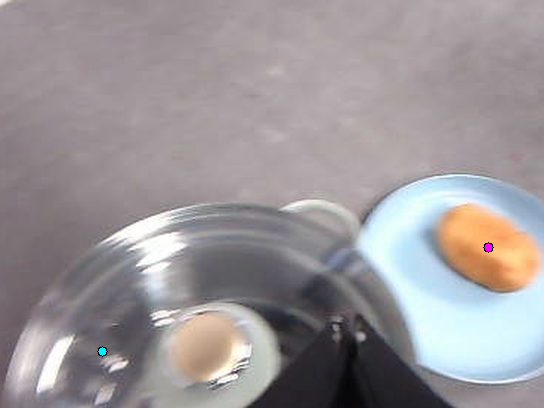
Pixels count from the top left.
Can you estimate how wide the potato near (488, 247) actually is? 62 mm
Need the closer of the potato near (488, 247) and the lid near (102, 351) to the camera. The lid
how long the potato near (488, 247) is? 97 mm
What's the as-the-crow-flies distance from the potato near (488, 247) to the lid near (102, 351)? 313 mm
